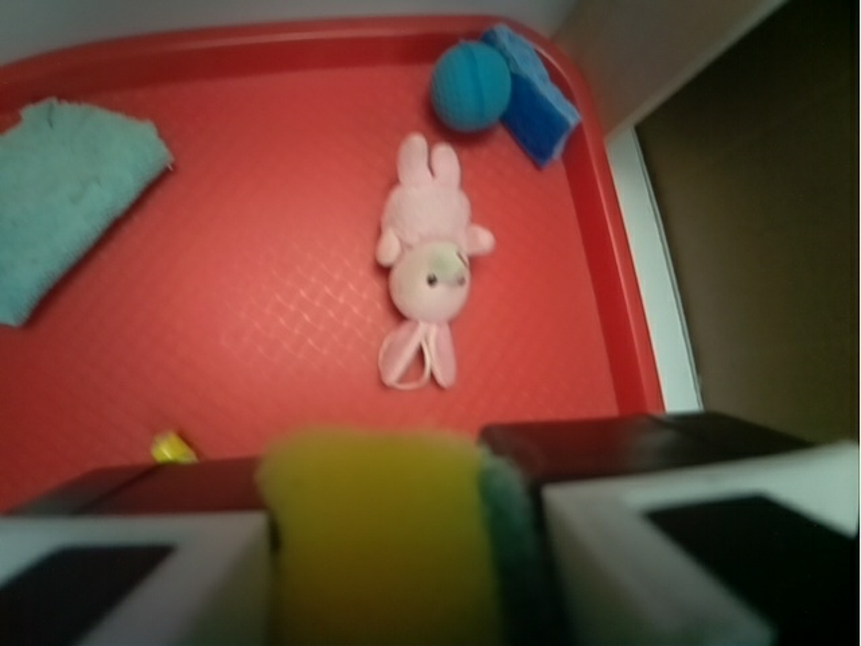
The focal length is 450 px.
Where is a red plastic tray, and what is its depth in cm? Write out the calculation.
Pixel: (229, 315)
Endpoints: (70, 271), (613, 191)
Size in pixels = √((613 - 70)² + (271 - 191)²) = 549 px
Real size ≈ 29.6 cm
Depth = focal length × real size / size in pixels = 450 × 29.6 / 549 = 24.3 cm
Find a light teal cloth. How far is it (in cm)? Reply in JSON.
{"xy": [76, 162], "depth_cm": 21.7}
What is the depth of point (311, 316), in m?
0.232
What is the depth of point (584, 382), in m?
0.254
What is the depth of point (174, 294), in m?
0.222
